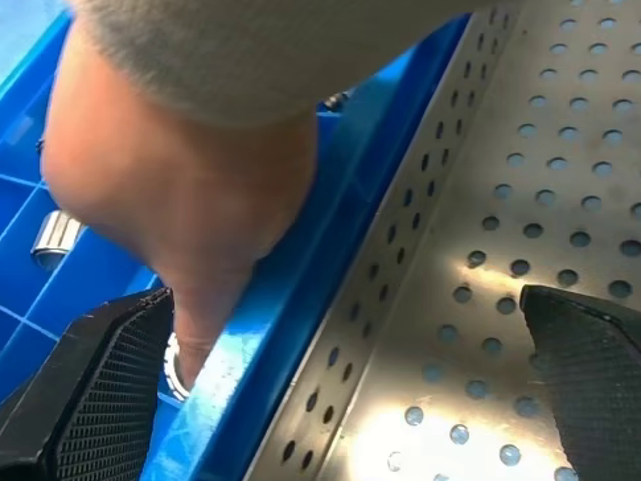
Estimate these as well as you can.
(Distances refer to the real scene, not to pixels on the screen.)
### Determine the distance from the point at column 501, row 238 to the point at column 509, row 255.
Around 0.8 cm.

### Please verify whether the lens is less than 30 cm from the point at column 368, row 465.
Yep.

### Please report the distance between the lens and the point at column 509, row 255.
Around 20.5 cm.

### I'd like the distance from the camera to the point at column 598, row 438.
Around 8.1 cm.

